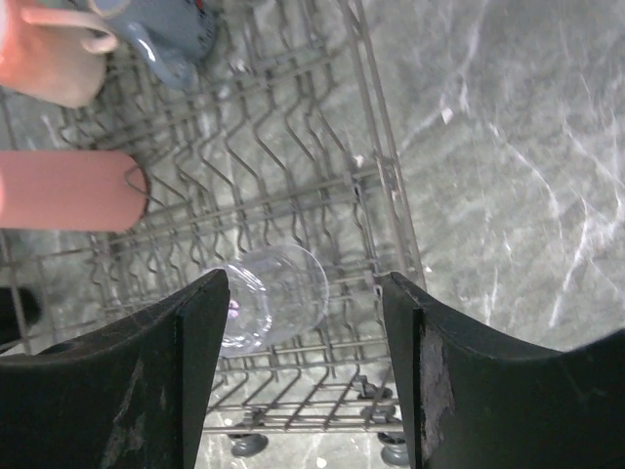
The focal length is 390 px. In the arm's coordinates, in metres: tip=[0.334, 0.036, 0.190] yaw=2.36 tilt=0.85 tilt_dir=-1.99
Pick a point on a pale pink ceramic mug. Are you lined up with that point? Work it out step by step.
Pale pink ceramic mug: pixel (63, 190)
Going straight down, the gripper lands at: (394, 233)
Offset right in the image ≈ -0.266 m
Offset up in the image ≈ 0.033 m
Image right, in the arm's axes = (cos(yaw), sin(yaw)) = (cos(2.36), sin(2.36)) = (-0.710, 0.704)
Image up, in the arm's axes = (-sin(yaw), cos(yaw)) = (-0.704, -0.710)
Move = offset right × image right + offset up × image up = -0.266 × (-0.710, 0.704) + 0.033 × (-0.704, -0.710) = (0.166, -0.211) m
Goal = tip + move = (0.334, 0.036) + (0.166, -0.211) = (0.500, -0.175) m
Distance to move = √(0.166² + (-0.211)²) = 0.268 m
Lined up (within 0.02 m)? 0.268 ≥ 0.02, so no
